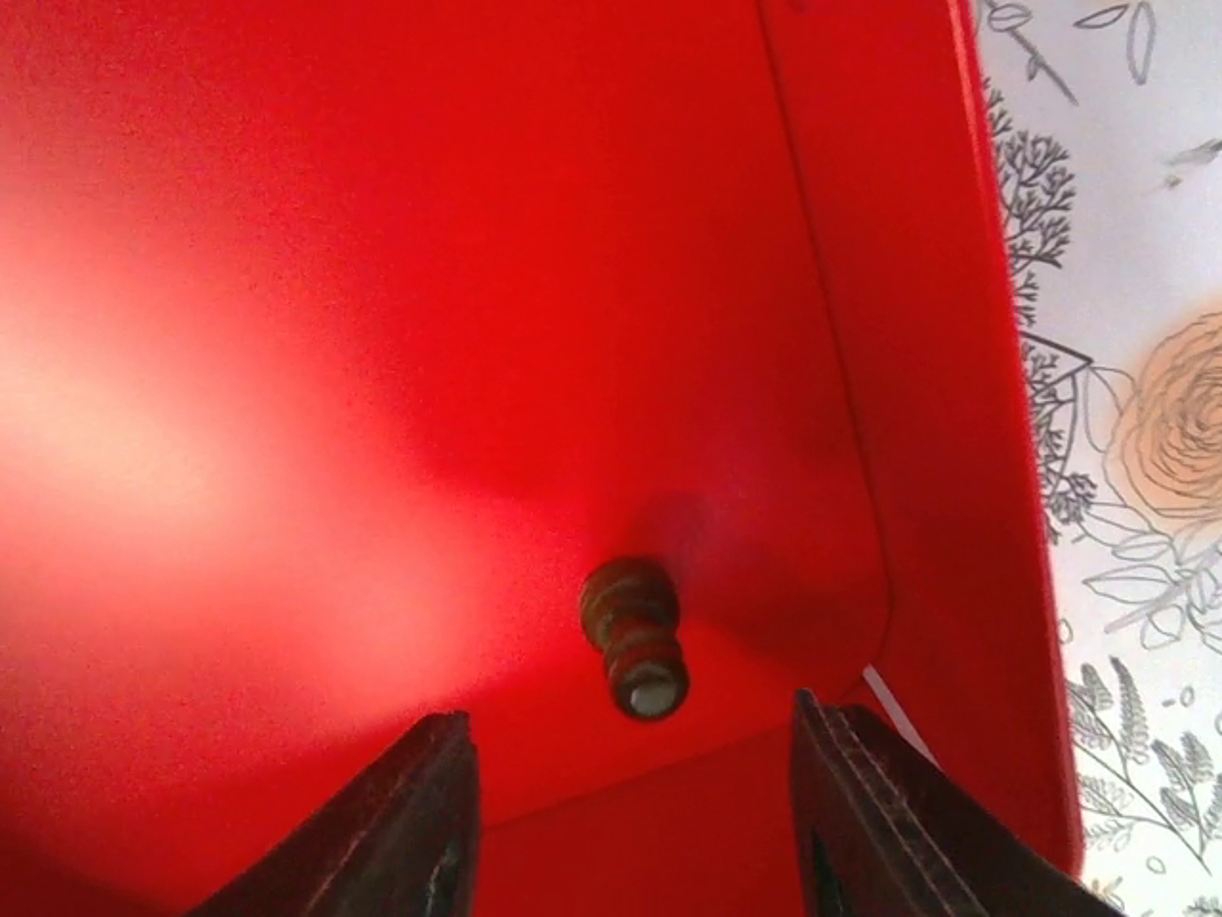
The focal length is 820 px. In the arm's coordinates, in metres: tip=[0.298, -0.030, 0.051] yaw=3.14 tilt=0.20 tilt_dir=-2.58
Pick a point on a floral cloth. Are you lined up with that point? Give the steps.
Floral cloth: pixel (1219, 125)
Where the gripper would land: (629, 664)
Gap right in the image ≈ 0.095 m
Gap up in the image ≈ 0.070 m
Image right, in the arm's axes = (cos(yaw), sin(yaw)) = (cos(3.14), sin(3.14)) = (-1.000, 0.002)
Image up, in the arm's axes = (-sin(yaw), cos(yaw)) = (-0.002, -1.000)
Move = gap right × image right + gap up × image up = 0.095 × (-1.000, 0.002) + 0.070 × (-0.002, -1.000) = (-0.095, -0.070) m
Goal = tip + move = (0.298, -0.030) + (-0.095, -0.070) = (0.203, -0.100) m
Length of the move = √((-0.095)² + (-0.070)²) = 0.118 m
Lined up (within 0.02 m)? 0.118 ≥ 0.02, so no
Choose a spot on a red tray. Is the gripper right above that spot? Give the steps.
Red tray: pixel (365, 310)
Where the gripper would land: (629, 664)
Gap right in the image ≈ -0.032 m
Gap up in the image ≈ 0.048 m
Image right, in the arm's axes = (cos(yaw), sin(yaw)) = (cos(3.14), sin(3.14)) = (-1.000, 0.002)
Image up, in the arm's axes = (-sin(yaw), cos(yaw)) = (-0.002, -1.000)
Move = gap right × image right + gap up × image up = -0.032 × (-1.000, 0.002) + 0.048 × (-0.002, -1.000) = (0.032, -0.048) m
Goal = tip + move = (0.298, -0.030) + (0.032, -0.048) = (0.330, -0.078) m
Length of the move = √(0.032² + (-0.048)²) = 0.058 m
Lined up (within 0.02 m)? 0.058 ≥ 0.02, so no
